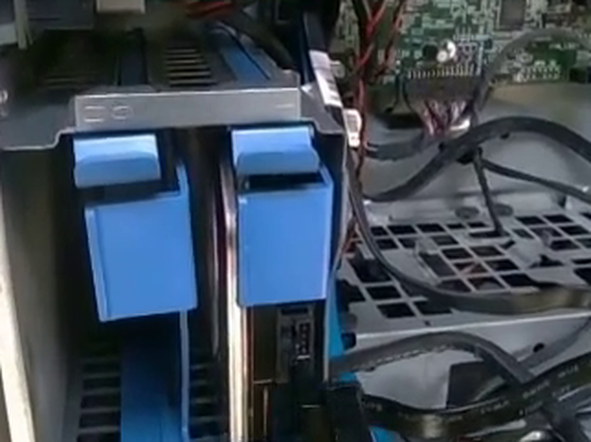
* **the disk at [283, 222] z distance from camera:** 6.0 in
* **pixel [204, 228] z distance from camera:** 6.4 in
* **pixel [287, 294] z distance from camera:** 6.3 in
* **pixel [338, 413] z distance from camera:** 5.2 in
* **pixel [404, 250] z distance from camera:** 11.8 in
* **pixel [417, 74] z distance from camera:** 11.4 in
